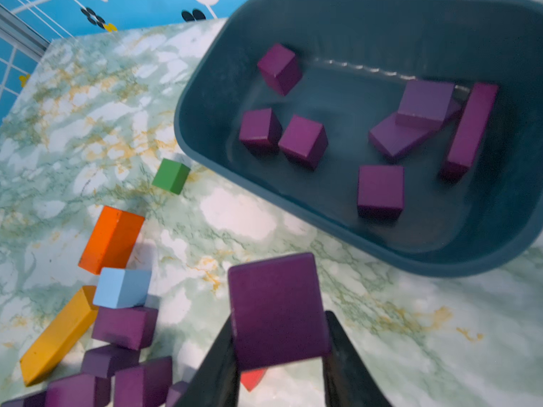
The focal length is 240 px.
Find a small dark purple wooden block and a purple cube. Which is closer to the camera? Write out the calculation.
Small dark purple wooden block: pixel (303, 144), depth ≈ 19.4 cm
Purple cube: pixel (279, 324), depth ≈ 7.4 cm
Comparison: 7.4 < 19.4
Closer to the camera: purple cube
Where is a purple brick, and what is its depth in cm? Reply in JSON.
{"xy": [381, 179], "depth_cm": 16.5}
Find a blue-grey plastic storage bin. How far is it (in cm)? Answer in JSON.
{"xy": [367, 38], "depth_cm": 20.2}
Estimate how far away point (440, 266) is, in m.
0.110
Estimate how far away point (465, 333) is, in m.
0.151
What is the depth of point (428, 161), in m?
0.186
